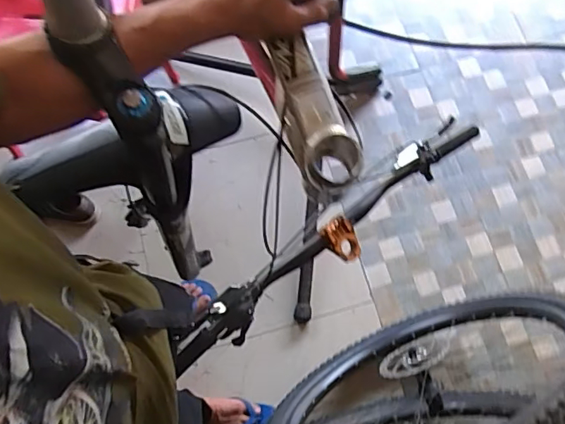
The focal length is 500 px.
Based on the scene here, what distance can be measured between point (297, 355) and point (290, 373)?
0.163 feet

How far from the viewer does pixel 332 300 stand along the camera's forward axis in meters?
1.435

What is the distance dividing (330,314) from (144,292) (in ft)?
2.784

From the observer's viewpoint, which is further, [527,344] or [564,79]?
[564,79]

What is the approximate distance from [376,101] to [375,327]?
722 millimetres

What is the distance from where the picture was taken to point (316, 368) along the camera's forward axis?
128.8 cm

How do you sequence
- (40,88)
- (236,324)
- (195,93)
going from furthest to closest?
(236,324), (195,93), (40,88)

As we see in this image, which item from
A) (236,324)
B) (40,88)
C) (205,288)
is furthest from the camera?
(205,288)

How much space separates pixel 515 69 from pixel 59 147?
1.506 meters

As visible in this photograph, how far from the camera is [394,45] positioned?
1678 mm

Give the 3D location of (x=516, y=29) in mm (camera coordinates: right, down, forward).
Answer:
(794, -617, 1662)

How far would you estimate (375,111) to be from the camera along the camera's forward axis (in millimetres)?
1621

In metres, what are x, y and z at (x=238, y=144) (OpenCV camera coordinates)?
(-0.132, -0.208, 1.598)

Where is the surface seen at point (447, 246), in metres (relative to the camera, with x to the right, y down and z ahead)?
(0.497, 0.104, 1.471)

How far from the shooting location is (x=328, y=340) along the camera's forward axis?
1366 millimetres

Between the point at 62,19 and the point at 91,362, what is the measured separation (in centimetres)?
26.7

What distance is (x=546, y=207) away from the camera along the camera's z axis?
1483mm

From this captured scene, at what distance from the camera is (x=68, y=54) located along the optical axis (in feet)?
1.477

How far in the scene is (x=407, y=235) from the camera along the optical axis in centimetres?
146.4

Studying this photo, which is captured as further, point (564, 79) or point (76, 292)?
point (564, 79)

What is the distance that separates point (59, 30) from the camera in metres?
0.432

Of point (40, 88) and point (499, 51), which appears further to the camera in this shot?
point (499, 51)

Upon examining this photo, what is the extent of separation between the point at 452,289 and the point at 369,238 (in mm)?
284
